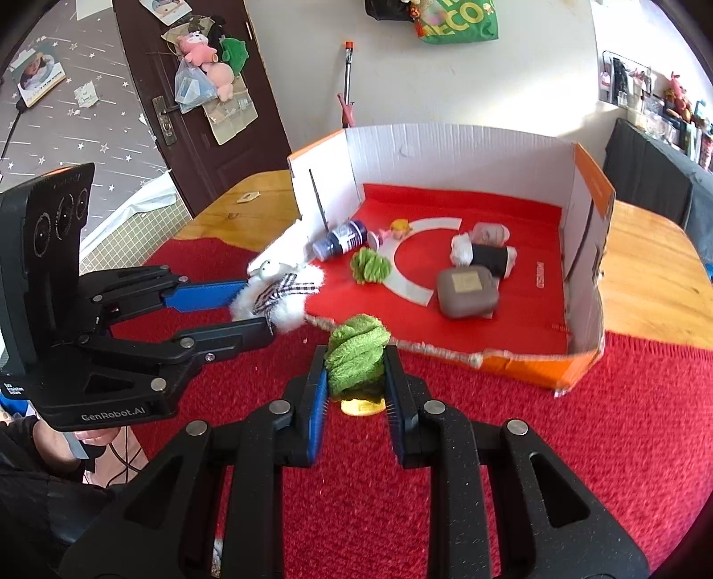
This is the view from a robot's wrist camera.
In terms of depth, which comes first from the camera: point (x=235, y=158) or point (x=141, y=418)? -> point (x=141, y=418)
How far off is point (x=445, y=372) from whoever took this picture in centimetres? Roughly is fine. -> 18 cm
For this image, determine the depth of point (x=251, y=279). In centimetres, please. Roughly is fine. -> 17 cm
How far does the camera sit from point (x=161, y=166) in centimetres? Roughly is fine. -> 92 cm
which is nearer, point (x=384, y=205) or point (x=359, y=381) -> point (x=359, y=381)
